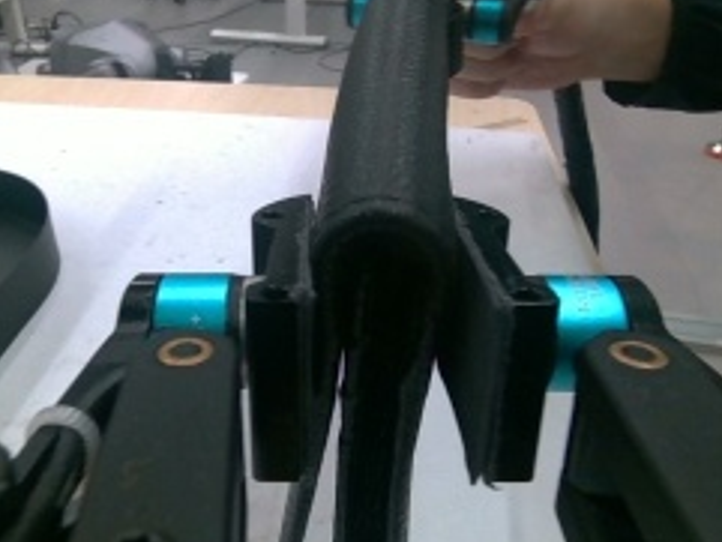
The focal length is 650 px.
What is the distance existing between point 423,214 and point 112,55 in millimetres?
1931

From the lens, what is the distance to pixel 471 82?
0.331 m

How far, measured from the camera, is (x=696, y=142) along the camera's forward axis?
2.104 m

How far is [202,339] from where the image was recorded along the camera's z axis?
0.241ft

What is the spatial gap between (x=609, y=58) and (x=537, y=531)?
25.5 cm

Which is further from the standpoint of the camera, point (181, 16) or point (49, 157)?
point (181, 16)

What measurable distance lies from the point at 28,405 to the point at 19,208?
14.2 centimetres

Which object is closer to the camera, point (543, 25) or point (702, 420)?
point (702, 420)

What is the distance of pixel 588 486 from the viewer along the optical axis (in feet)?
0.246

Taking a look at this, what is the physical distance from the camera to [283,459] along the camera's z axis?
0.085 metres

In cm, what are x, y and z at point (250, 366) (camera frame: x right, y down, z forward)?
(-1.4, 1.2, 7.9)

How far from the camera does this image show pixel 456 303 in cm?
8.9

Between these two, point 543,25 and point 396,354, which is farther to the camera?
point 543,25

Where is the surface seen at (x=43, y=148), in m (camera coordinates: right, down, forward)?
(-0.224, -0.087, 0.441)

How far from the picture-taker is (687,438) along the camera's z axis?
0.061m

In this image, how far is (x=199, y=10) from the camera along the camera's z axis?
302.2cm

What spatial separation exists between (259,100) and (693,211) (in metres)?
1.544
